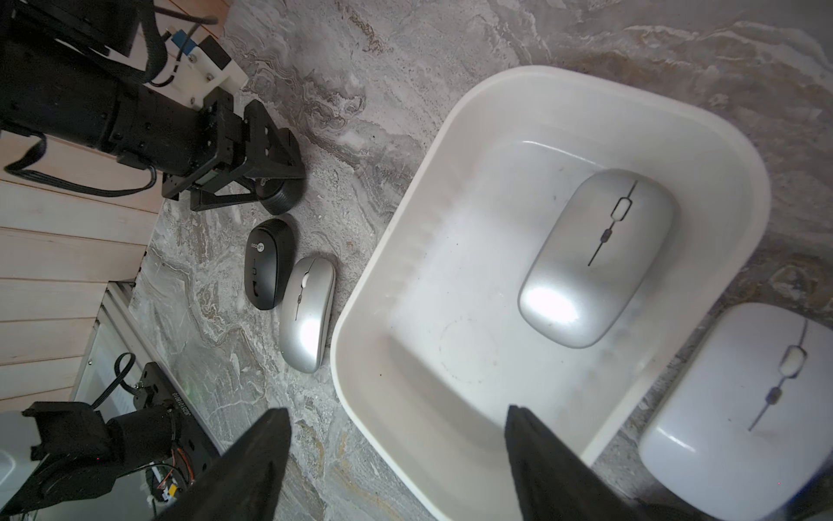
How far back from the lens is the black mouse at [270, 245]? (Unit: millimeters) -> It's about 312 millimeters away.
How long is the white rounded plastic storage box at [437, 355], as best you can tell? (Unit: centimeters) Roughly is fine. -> It measures roughly 25 centimeters.
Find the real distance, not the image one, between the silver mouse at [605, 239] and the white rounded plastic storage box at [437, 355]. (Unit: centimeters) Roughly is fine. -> Approximately 15 centimeters.
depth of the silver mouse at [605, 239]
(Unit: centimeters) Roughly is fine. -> It's 18 centimeters away.
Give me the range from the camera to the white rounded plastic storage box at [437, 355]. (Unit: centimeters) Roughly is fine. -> Estimated at 25 centimeters.
